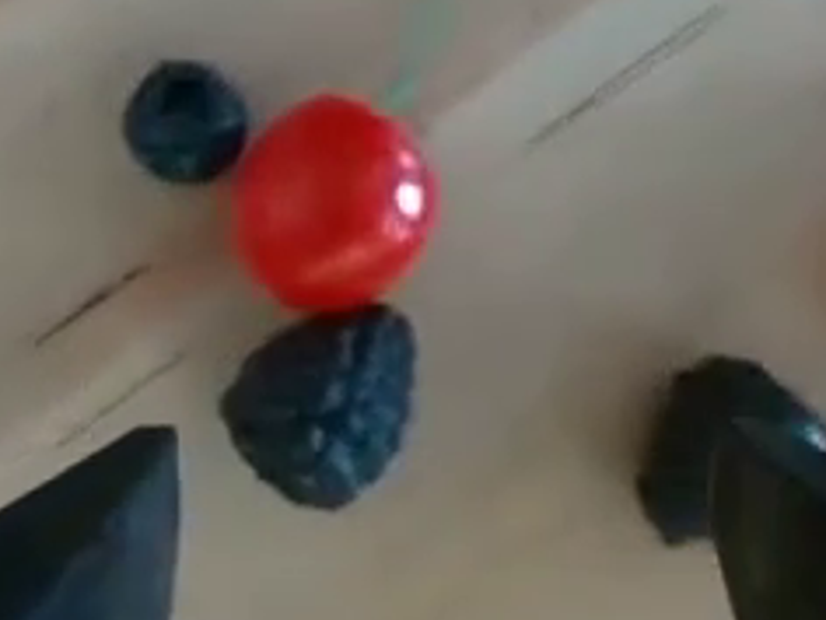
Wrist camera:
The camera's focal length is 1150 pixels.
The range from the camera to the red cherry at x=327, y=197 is 13.6 cm.
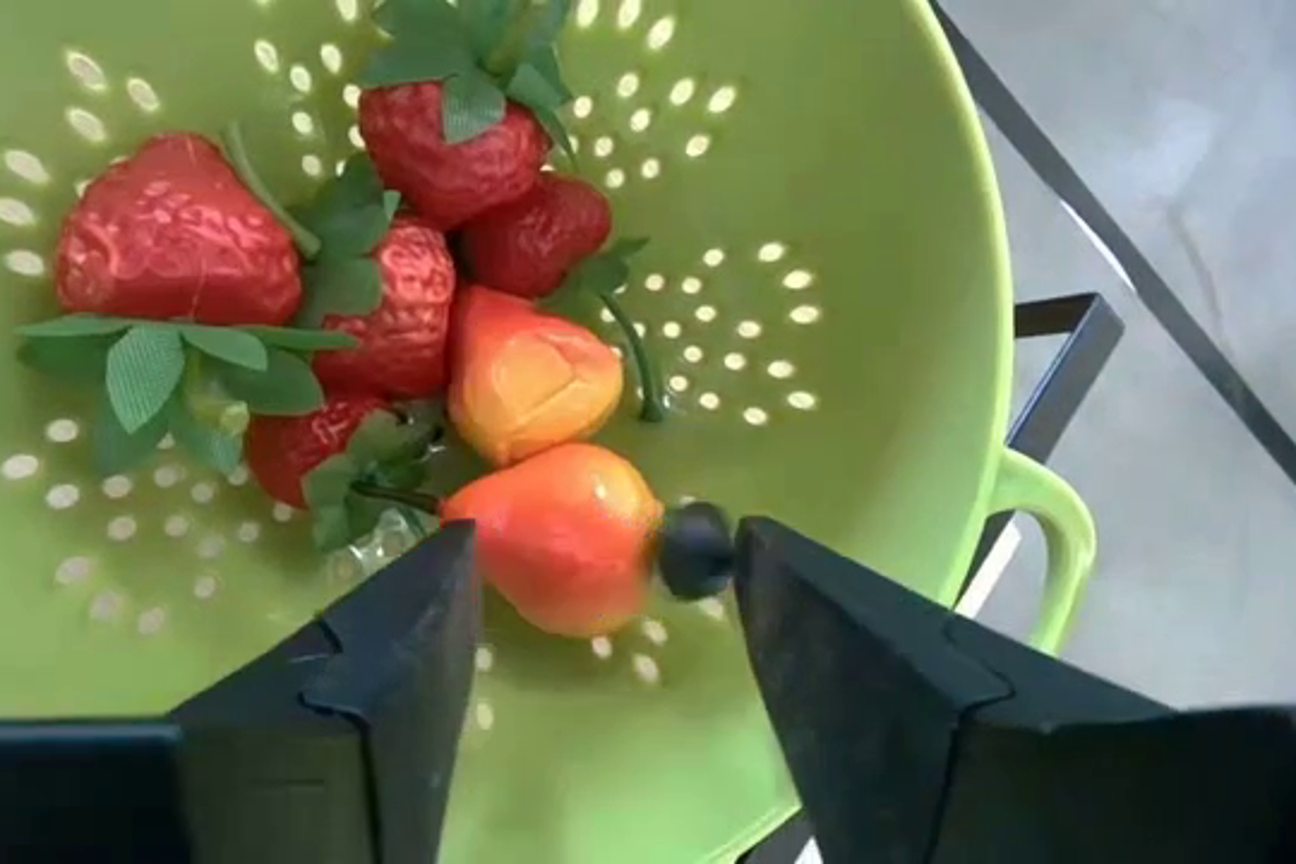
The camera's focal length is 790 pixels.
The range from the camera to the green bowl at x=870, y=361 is 13.2 cm.
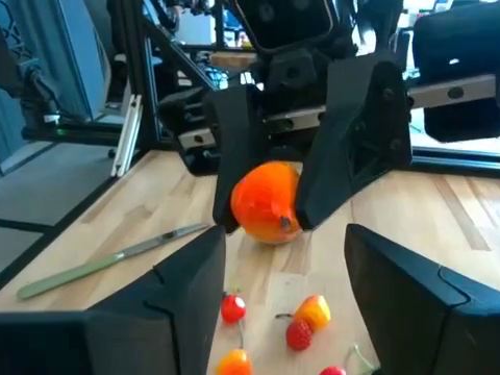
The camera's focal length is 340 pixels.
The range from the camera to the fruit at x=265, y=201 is 11.4 cm.
